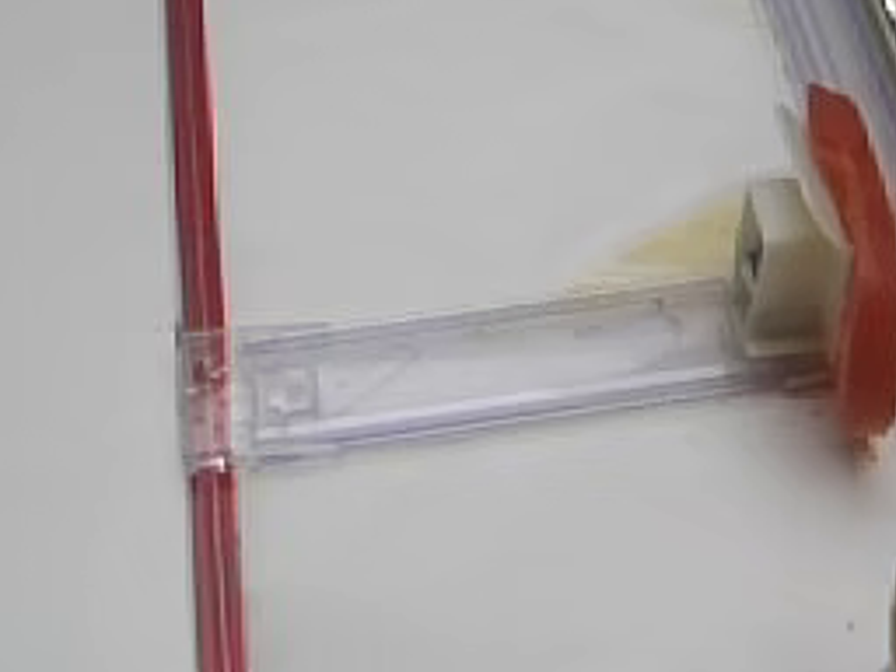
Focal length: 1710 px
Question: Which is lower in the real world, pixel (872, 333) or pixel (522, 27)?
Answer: pixel (522, 27)

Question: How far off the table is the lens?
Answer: about 32.8 centimeters

